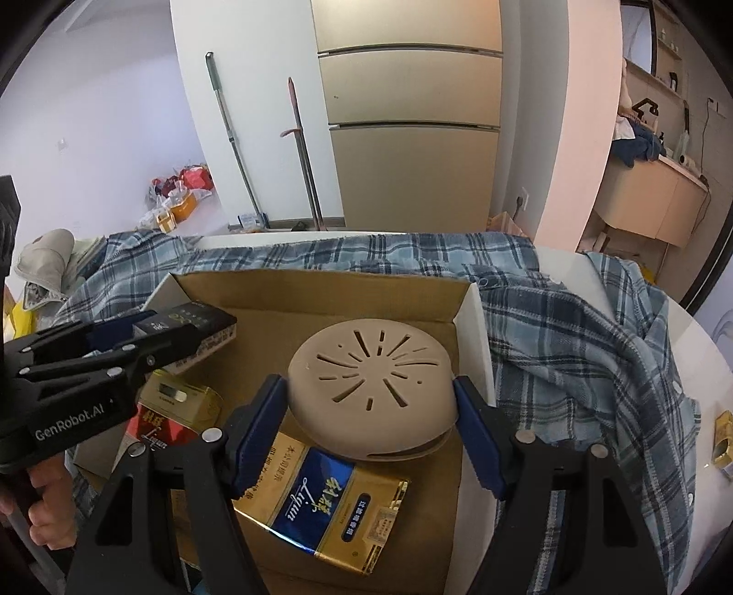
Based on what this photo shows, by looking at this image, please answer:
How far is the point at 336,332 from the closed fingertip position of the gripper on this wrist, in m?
0.03

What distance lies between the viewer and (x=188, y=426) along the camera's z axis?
0.425 feet

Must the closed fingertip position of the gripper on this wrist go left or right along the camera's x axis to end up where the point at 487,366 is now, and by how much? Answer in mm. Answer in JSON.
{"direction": "right", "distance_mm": 58}

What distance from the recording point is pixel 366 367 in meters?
0.12

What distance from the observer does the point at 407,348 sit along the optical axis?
129 mm

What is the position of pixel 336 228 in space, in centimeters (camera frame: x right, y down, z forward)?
(-16.6, -44.3, 157.3)

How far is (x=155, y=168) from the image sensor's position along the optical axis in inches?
80.31

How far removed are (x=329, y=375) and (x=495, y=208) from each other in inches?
60.60

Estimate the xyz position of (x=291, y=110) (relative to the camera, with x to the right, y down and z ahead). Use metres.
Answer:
(-0.363, -0.957, 1.109)

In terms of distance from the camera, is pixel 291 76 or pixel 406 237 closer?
pixel 406 237

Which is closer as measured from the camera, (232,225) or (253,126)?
(253,126)

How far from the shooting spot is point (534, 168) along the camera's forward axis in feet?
3.00

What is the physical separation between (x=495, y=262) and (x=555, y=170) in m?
0.89

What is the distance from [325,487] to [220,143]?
1721 millimetres

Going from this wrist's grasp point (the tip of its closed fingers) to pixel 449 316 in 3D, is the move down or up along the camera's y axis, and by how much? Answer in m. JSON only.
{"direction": "up", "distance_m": 0.029}

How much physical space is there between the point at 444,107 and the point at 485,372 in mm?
808

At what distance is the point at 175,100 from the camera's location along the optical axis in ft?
6.08

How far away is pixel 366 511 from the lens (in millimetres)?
105

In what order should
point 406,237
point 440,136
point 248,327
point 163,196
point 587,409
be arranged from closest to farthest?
point 587,409 → point 248,327 → point 406,237 → point 440,136 → point 163,196

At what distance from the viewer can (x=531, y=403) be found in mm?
148

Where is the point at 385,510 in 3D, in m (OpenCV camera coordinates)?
(0.009, 0.094, 0.104)

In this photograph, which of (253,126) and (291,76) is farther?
(253,126)

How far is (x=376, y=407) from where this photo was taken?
0.332 feet

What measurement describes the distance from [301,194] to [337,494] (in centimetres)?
159.8

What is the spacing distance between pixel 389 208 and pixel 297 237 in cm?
71.6

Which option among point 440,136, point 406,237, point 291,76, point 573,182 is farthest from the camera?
point 291,76

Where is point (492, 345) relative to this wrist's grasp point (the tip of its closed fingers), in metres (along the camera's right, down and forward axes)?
(0.084, -0.010, 0.046)
